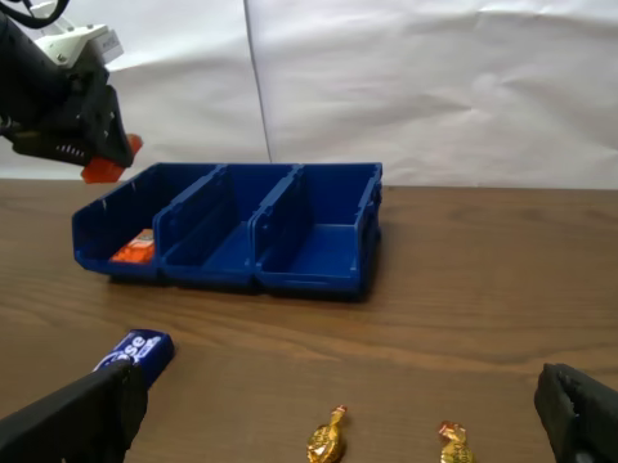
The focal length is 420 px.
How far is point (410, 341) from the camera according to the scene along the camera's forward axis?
33.5cm

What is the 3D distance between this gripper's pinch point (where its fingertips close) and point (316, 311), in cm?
28.8

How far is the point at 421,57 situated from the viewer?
1.632 feet

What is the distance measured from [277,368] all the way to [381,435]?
9.9 cm

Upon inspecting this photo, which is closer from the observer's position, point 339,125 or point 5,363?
point 5,363

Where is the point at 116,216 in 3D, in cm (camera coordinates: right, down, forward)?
(-21.1, -1.6, 48.4)

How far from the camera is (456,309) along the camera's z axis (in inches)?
14.26

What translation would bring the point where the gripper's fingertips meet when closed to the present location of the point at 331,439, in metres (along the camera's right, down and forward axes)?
(0.005, 0.096, 0.158)

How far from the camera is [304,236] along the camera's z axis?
485 millimetres

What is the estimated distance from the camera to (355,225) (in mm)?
355

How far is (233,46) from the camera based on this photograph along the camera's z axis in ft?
1.860

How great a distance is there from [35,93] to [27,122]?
0.025 m

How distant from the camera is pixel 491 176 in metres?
0.544

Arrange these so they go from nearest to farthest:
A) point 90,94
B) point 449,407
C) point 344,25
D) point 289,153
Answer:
point 449,407
point 90,94
point 344,25
point 289,153

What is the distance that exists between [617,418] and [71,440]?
94mm

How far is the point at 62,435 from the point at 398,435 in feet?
0.772

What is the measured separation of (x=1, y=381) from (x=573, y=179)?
2.088 ft

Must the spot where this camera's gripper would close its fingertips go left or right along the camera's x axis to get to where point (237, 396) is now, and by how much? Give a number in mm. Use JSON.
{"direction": "left", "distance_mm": 60}

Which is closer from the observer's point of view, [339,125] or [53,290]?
[53,290]

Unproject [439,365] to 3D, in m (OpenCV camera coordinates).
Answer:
(0.099, 0.102, 0.310)

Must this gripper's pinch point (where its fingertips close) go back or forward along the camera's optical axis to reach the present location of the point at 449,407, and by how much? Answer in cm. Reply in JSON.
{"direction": "forward", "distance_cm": 17.9}

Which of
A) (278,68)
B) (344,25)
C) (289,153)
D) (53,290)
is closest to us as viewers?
(53,290)

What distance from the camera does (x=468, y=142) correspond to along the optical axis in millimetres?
527

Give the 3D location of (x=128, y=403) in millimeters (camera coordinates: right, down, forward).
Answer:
(-39, 37, 94)

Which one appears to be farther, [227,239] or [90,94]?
[227,239]

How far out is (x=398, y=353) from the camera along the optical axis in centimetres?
32.6

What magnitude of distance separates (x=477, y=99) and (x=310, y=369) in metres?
0.380
